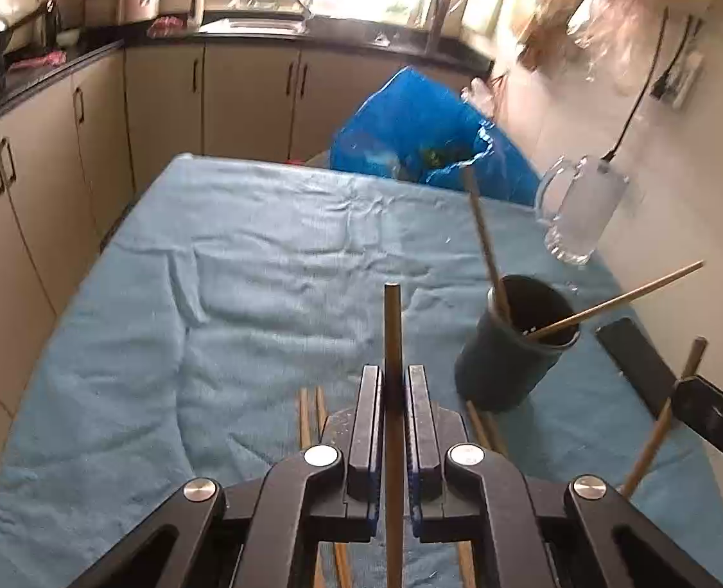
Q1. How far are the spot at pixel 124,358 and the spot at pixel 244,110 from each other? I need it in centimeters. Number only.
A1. 131.9

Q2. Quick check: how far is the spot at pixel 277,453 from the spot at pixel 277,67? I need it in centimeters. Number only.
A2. 137.2

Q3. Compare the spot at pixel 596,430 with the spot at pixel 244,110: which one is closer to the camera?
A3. spot at pixel 596,430

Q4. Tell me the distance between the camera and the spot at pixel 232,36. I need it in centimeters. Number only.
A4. 114.9

